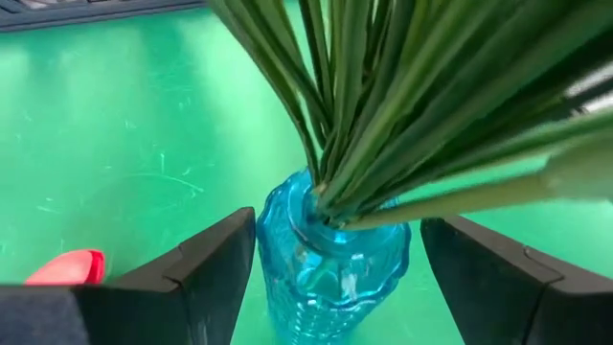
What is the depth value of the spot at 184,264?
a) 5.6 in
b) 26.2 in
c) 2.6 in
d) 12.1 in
c)
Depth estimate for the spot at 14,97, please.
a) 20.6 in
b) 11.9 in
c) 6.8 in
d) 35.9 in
b)
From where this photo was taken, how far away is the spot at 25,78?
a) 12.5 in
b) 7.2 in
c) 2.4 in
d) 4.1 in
a)
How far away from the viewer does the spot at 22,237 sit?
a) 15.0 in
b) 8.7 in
b)
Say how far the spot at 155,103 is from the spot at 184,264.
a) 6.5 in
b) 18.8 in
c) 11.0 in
c)
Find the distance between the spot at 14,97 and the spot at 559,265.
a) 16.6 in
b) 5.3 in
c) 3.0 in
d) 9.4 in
a)
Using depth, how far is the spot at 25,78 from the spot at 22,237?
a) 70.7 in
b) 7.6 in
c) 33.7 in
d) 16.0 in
b)
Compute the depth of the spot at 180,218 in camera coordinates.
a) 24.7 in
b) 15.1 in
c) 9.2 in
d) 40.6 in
c)
